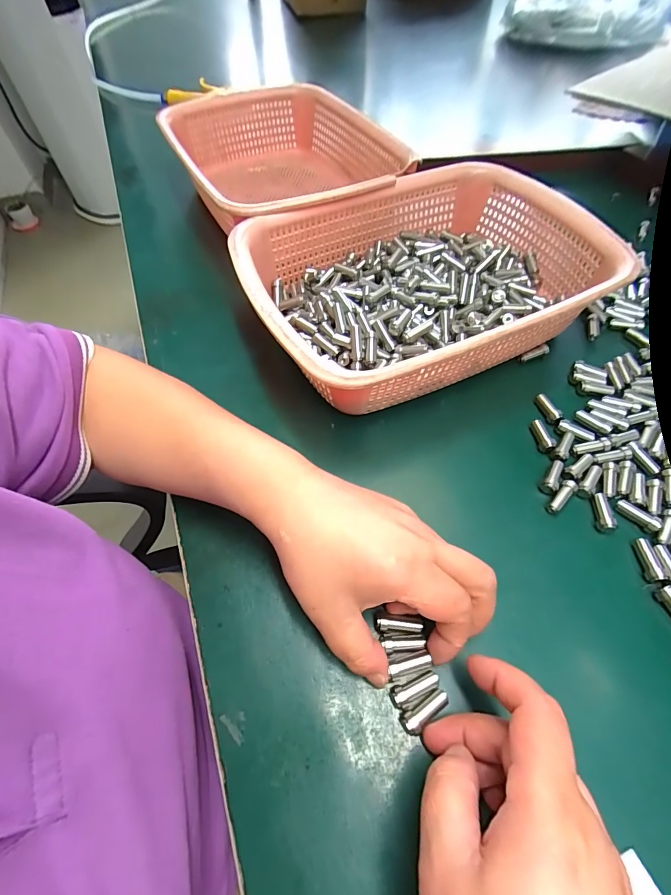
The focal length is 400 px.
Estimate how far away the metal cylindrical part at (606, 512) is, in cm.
26.8
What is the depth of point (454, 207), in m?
0.307
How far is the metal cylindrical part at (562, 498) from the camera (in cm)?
27.6
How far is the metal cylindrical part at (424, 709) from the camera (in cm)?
21.2
